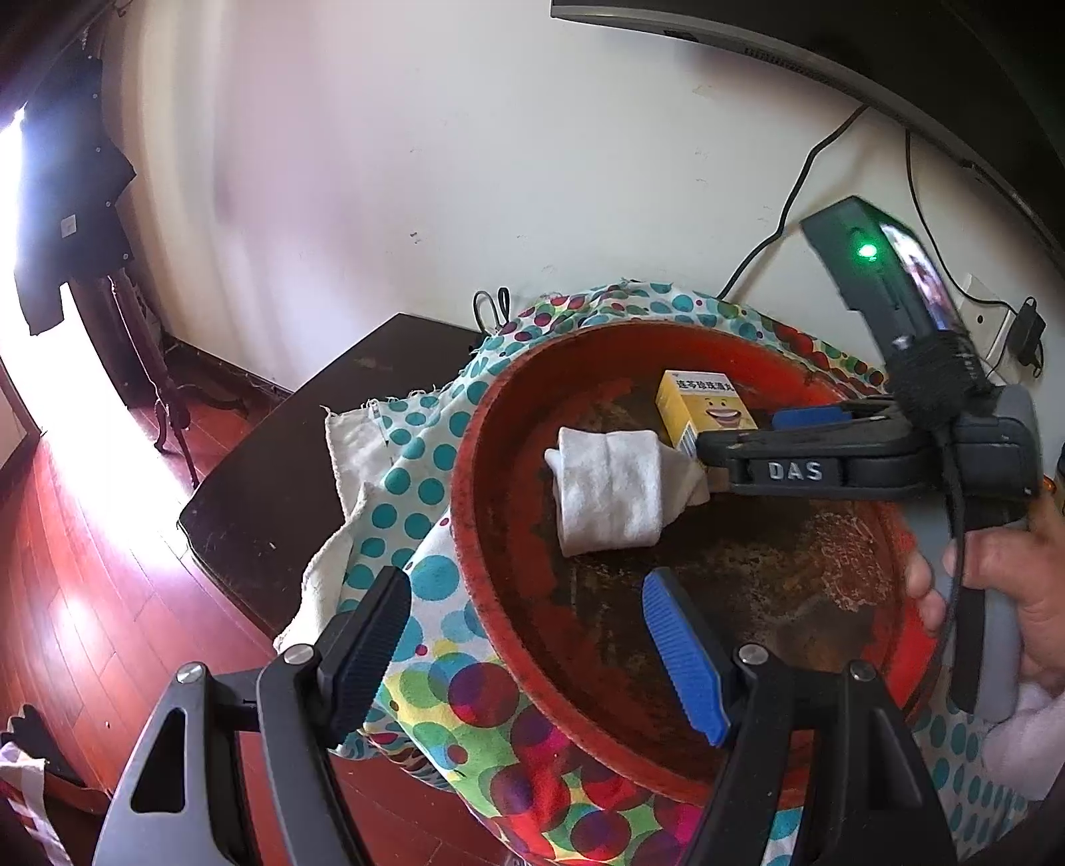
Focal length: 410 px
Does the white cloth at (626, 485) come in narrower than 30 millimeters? No
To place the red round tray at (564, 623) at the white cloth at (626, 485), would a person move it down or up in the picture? up
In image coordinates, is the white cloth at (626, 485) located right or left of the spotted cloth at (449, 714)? right
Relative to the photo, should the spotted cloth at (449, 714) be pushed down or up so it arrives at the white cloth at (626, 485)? up
